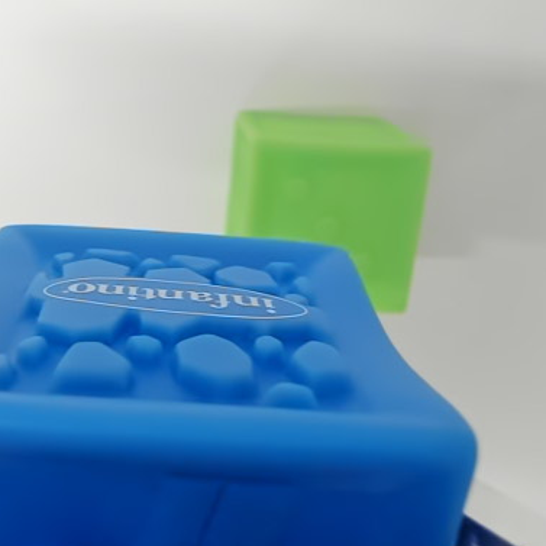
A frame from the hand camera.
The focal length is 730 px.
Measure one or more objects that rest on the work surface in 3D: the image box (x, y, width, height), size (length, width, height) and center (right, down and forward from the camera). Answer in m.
1. green block: [226, 112, 204, 199]; [0.055, 0.052, 0.053]; [0.013, -0.025, 0.247] m

